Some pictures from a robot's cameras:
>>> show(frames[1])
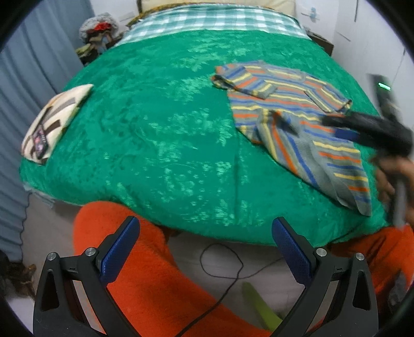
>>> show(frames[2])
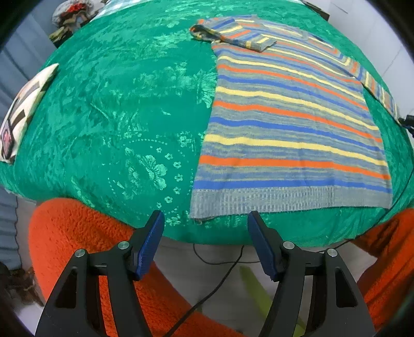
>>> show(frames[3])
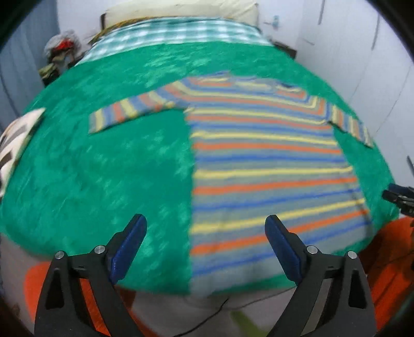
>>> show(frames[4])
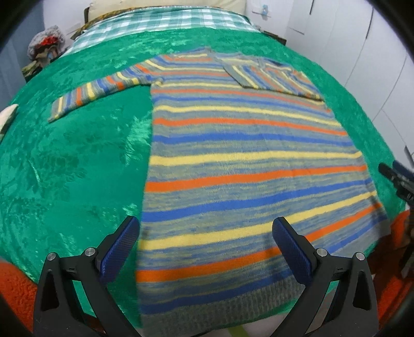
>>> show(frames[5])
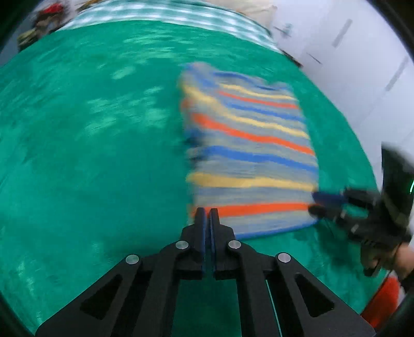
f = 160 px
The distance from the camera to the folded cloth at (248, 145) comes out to 13.6 centimeters.
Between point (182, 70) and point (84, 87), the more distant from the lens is point (182, 70).
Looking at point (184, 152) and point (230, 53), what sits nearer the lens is point (184, 152).
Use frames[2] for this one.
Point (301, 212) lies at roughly 16.3 centimeters from the camera.
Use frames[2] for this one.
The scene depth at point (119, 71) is 25.1 centimeters.
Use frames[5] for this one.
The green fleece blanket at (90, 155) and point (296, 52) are 225.2 centimeters apart.
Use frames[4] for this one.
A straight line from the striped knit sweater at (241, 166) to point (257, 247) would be 8.2 centimeters long.
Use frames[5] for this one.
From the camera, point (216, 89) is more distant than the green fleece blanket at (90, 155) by 7.1 centimeters.
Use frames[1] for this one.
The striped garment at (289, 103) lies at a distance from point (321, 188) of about 25.1 centimeters.
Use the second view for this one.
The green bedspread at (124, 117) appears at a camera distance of 21.1 centimeters.
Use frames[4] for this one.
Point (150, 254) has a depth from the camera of 11.2 centimeters.
